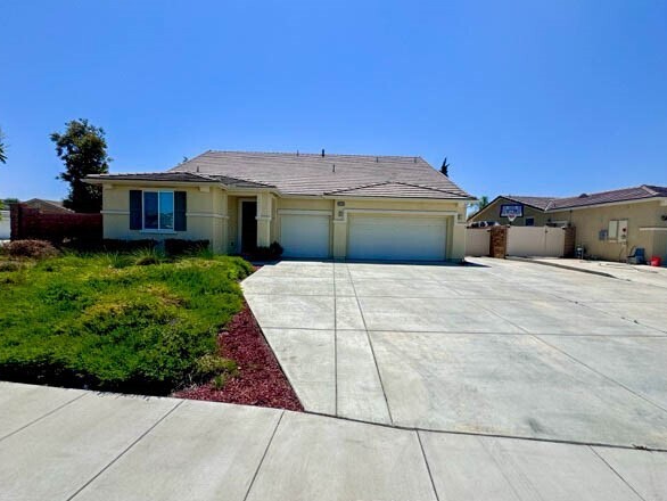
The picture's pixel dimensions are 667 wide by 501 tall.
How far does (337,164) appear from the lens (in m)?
22.1

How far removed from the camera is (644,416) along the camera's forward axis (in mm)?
3373

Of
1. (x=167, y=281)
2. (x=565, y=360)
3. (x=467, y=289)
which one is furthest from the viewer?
(x=467, y=289)

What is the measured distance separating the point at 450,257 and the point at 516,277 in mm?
4827

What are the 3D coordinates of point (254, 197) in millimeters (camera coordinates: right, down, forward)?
(-3807, -2551, 17064)

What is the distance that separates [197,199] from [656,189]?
22056 mm

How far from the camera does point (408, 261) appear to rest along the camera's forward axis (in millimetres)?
16961

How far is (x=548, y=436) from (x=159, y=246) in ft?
44.5

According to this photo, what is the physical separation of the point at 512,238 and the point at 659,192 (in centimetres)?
720

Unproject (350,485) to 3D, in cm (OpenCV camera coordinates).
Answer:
(11, 159, 237)

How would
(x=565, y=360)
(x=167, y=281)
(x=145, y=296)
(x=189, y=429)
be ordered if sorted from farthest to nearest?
(x=167, y=281) → (x=145, y=296) → (x=565, y=360) → (x=189, y=429)

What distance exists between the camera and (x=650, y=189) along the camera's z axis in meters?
17.9

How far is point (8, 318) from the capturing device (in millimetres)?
5155

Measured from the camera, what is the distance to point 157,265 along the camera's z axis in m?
9.35

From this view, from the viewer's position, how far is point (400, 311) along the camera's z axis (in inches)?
277

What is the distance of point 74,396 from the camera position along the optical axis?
3.56m

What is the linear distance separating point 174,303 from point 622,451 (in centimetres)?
591

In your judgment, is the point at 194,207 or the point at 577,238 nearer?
the point at 194,207

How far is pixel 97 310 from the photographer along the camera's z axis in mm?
5104

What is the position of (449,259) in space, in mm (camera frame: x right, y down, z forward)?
(5728, 422, 17409)

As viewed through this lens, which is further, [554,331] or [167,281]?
[167,281]

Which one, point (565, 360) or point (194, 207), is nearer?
point (565, 360)

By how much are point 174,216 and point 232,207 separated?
332 cm
